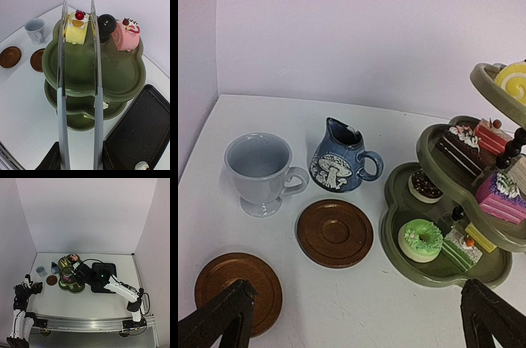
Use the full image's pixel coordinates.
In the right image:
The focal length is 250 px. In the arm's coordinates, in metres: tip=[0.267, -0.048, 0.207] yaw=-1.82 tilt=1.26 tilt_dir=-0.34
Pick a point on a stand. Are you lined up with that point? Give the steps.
Stand: at (445, 264)
Where the gripper would land if lowered vertically: (312, 342)
Offset right in the image ≈ 0.190 m
Offset up in the image ≈ 0.116 m
Image right, in the arm's axes = (cos(yaw), sin(yaw)) = (cos(-1.82), sin(-1.82)) = (-0.247, -0.969)
Image up, in the arm's axes = (-sin(yaw), cos(yaw)) = (0.969, -0.247)
Move = offset right · image right + offset up · image up = 0.190 · (-0.247, -0.969) + 0.116 · (0.969, -0.247) = (0.065, -0.213) m
New position = tip + move = (0.267, -0.048) + (0.065, -0.213) = (0.332, -0.261) m
Length of the move = √(0.065² + (-0.213)²) = 0.223 m
Lined up (within 0.02 m)? 0.223 ≥ 0.02, so no
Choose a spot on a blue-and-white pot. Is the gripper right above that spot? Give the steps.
Blue-and-white pot: at (340, 156)
Where the gripper would land if lowered vertically: (312, 342)
Offset right in the image ≈ 0.010 m
Offset up in the image ≈ 0.250 m
Image right, in the arm's axes = (cos(yaw), sin(yaw)) = (cos(-1.82), sin(-1.82)) = (-0.247, -0.969)
Image up, in the arm's axes = (-sin(yaw), cos(yaw)) = (0.969, -0.247)
Move = offset right · image right + offset up · image up = 0.010 · (-0.247, -0.969) + 0.250 · (0.969, -0.247) = (0.240, -0.071) m
New position = tip + move = (0.267, -0.048) + (0.240, -0.071) = (0.507, -0.119) m
Length of the move = √(0.240² + (-0.071)²) = 0.250 m
Lined up (within 0.02 m)? 0.250 ≥ 0.02, so no
